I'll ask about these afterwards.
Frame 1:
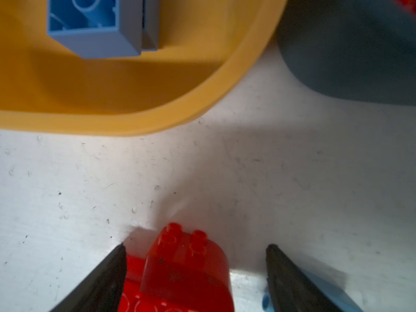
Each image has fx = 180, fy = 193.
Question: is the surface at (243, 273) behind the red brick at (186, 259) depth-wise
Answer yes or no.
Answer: yes

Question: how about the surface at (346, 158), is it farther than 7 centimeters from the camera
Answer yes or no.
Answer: yes

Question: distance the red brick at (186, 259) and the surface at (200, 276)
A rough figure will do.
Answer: I get 1 centimeter.

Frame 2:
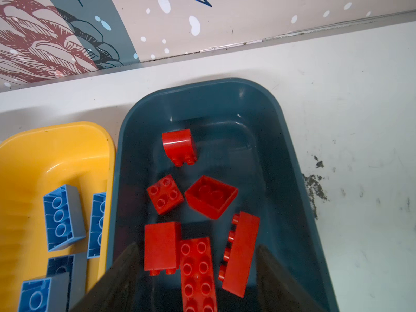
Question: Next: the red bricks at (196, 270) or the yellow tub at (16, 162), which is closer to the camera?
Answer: The red bricks are in front.

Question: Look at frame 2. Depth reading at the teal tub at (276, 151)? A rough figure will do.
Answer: I'd say 18 centimeters.

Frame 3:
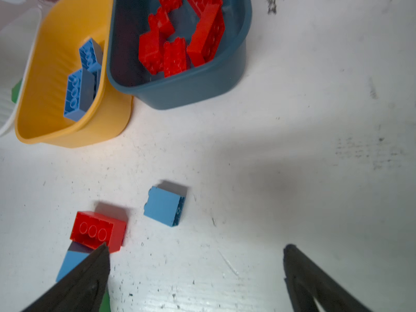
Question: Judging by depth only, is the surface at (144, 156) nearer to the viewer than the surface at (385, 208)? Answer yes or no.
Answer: no

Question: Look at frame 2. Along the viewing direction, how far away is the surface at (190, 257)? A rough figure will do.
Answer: Depth: 17 centimeters.

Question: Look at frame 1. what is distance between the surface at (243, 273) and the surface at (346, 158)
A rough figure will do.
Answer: I'd say 9 centimeters.

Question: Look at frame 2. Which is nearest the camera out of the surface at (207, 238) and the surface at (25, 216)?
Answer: The surface at (207, 238) is nearer.

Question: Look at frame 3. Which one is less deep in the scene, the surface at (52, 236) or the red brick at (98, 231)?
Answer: It's the red brick at (98, 231).

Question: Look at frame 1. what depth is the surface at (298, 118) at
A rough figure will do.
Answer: Close to 11 centimeters.

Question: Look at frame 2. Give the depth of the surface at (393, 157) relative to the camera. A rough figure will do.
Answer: Looks like 21 centimeters.

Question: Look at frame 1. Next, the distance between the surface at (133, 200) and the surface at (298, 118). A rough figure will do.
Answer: I get 12 centimeters.

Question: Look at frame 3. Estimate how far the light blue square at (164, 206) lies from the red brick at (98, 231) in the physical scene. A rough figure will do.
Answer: Straight line: 9 centimeters.

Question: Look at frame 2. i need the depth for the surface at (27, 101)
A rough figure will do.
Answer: Depth: 29 centimeters.

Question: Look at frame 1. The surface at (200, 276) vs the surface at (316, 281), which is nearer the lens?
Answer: I'd say the surface at (200, 276).

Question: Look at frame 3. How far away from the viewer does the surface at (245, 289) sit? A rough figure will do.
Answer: Maybe 16 centimeters.

